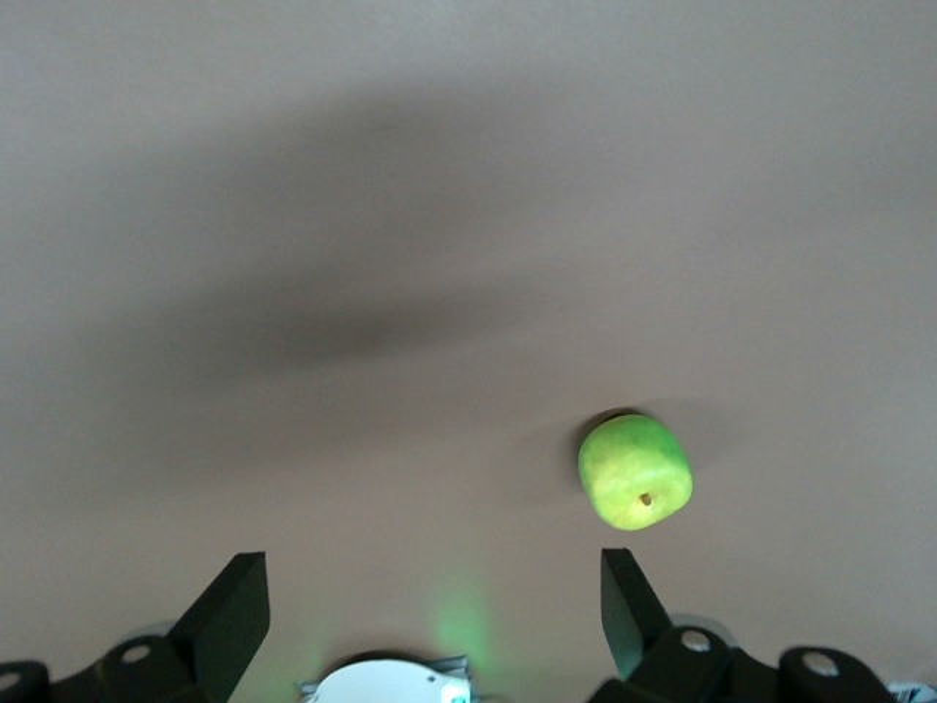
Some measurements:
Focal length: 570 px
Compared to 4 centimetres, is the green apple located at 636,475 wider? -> Yes.
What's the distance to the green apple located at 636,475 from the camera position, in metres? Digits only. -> 0.390
